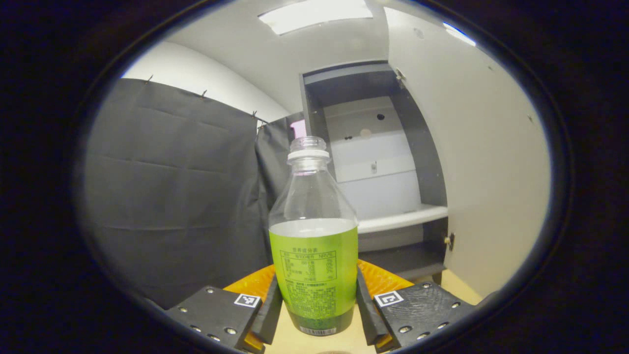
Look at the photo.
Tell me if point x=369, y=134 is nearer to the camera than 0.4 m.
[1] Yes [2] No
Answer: 2
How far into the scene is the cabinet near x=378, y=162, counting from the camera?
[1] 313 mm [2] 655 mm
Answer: 2
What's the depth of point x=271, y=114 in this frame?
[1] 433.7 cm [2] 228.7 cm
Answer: 2
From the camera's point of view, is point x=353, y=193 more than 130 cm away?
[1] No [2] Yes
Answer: 1
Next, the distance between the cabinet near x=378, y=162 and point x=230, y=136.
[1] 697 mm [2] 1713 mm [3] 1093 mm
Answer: 3
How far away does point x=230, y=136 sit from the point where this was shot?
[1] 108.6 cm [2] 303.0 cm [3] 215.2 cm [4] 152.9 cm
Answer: 1
